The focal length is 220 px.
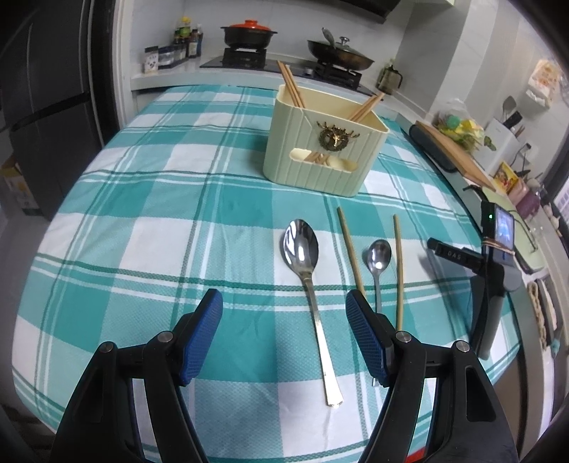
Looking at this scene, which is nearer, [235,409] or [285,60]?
[235,409]

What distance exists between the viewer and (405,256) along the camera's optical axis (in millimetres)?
281

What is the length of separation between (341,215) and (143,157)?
33.6 cm

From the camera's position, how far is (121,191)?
9.93 inches

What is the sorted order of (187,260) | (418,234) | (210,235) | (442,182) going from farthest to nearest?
(442,182)
(418,234)
(210,235)
(187,260)

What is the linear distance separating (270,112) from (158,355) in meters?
0.55

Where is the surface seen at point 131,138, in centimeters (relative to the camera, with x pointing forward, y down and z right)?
(33.6, -19.7, -30.6)

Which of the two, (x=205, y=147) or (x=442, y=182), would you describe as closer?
(x=205, y=147)

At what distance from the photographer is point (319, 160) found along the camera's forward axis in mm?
286

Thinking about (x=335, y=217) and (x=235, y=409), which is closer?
(x=235, y=409)

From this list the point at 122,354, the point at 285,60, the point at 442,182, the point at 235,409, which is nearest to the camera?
the point at 122,354

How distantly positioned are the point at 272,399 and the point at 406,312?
18.2 centimetres

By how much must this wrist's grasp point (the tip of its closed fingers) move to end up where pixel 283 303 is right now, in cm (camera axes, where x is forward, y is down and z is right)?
(7.8, 3.1, 0.1)

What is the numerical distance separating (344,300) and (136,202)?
0.945 feet

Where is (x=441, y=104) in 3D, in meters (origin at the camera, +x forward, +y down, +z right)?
(0.676, -0.607, 0.735)

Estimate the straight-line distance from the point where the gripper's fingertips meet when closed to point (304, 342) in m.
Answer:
0.09

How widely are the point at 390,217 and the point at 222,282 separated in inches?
10.75

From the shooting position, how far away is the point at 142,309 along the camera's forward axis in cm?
17.2

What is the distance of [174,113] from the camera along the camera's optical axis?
42.4cm

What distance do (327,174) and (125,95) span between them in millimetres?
750

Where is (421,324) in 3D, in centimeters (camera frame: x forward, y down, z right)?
(21.6, 11.0, 17.2)

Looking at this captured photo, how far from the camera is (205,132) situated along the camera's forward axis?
379 millimetres

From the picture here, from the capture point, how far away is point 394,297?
0.23 metres

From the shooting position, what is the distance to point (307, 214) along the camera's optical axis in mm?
288

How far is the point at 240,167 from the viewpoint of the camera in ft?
1.07

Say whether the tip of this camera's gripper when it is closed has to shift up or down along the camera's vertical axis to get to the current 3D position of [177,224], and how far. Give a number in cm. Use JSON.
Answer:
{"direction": "up", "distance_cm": 4.9}

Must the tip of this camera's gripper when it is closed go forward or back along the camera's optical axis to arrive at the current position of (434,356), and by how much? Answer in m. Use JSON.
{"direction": "back", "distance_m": 0.066}
